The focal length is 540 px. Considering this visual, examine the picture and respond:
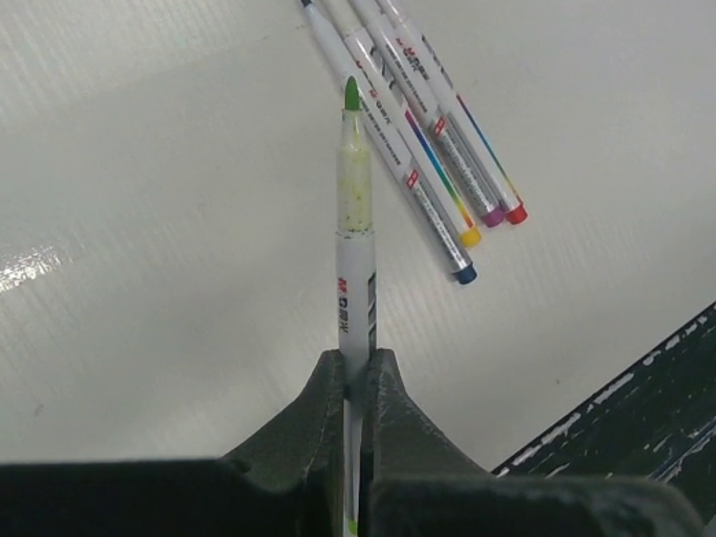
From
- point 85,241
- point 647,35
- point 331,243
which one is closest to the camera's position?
point 85,241

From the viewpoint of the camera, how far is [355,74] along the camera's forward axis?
213 millimetres

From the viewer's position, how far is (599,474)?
0.889 ft

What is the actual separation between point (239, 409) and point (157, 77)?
125mm

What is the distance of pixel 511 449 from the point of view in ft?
0.827

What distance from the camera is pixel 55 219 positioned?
18.3 cm

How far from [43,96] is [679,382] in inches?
12.86

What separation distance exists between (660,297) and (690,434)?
0.273ft

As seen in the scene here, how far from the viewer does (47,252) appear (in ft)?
0.598

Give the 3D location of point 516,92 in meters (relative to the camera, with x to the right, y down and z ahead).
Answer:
(0.073, -0.081, 0.243)

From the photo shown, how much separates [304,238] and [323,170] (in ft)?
0.091

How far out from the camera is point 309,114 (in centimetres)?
21.0

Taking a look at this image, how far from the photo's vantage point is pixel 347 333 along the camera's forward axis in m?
0.134

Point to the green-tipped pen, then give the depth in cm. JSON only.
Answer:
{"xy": [352, 212], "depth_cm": 12.5}

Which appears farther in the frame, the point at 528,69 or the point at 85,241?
the point at 528,69

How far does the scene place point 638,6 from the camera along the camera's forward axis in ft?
0.873

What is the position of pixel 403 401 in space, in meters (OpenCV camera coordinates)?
(0.009, 0.026, 0.105)

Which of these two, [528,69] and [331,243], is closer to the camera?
[331,243]
